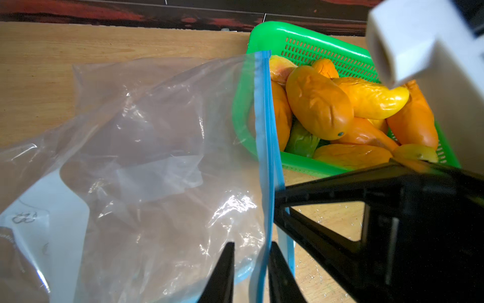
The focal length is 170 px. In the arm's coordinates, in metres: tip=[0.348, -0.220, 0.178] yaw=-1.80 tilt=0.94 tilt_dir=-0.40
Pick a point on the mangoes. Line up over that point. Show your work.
Mangoes: at (318, 105)
Where the gripper would land: (248, 249)
Gap right in the picture ≈ 0.110 m
Gap up in the picture ≈ 0.159 m
Picture right, in the arm's axes = (cos(yaw), sin(yaw)) = (cos(-1.80), sin(-1.80)) = (-0.227, -0.974)
Picture up, in the arm's axes = (-sin(yaw), cos(yaw)) = (0.974, -0.227)
Move = gap right × picture right + gap up × picture up = 0.110 × (-0.227, -0.974) + 0.159 × (0.974, -0.227) = (0.130, -0.143) m
Target = tip + move = (0.348, -0.220) + (0.130, -0.143) = (0.478, -0.363) m
Length of the move = √(0.130² + (-0.143)²) = 0.193 m
Lined up already (within 0.02 m)? 0.193 ≥ 0.02, so no
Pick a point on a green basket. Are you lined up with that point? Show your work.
Green basket: at (301, 44)
Where the gripper would land: (248, 249)
Gap right in the picture ≈ 0.124 m
Gap up in the picture ≈ 0.324 m
Picture right, in the arm's axes = (cos(yaw), sin(yaw)) = (cos(-1.80), sin(-1.80)) = (-0.227, -0.974)
Picture up, in the arm's axes = (-sin(yaw), cos(yaw)) = (0.974, -0.227)
Move = gap right × picture right + gap up × picture up = 0.124 × (-0.227, -0.974) + 0.324 × (0.974, -0.227) = (0.287, -0.194) m
Target = tip + move = (0.348, -0.220) + (0.287, -0.194) = (0.635, -0.414) m
Length of the move = √(0.287² + (-0.194)²) = 0.346 m
Lined up (within 0.02 m)? 0.346 ≥ 0.02, so no
